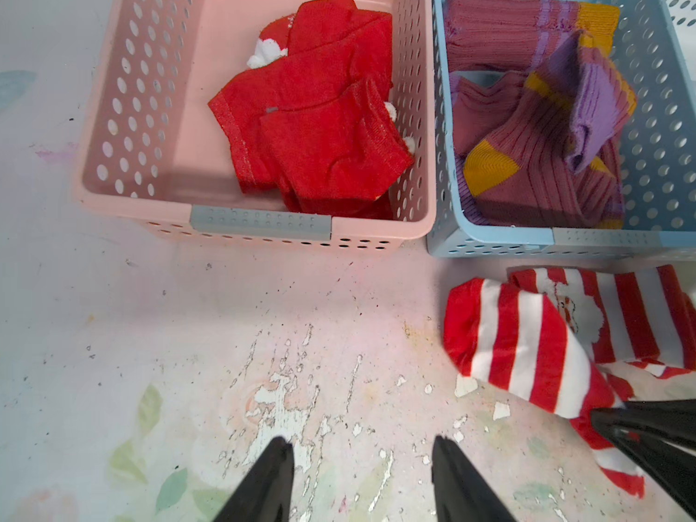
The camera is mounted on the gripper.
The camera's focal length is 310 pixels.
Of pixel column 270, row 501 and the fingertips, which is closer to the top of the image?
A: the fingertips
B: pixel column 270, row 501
A
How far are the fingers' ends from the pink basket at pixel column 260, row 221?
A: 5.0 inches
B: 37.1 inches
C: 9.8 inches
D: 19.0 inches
A
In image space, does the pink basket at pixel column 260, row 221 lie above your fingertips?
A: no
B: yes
B
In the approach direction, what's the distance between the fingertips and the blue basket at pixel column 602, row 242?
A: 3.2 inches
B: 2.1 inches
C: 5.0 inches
C
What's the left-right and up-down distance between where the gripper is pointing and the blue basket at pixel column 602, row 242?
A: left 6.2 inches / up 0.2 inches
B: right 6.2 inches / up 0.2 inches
B
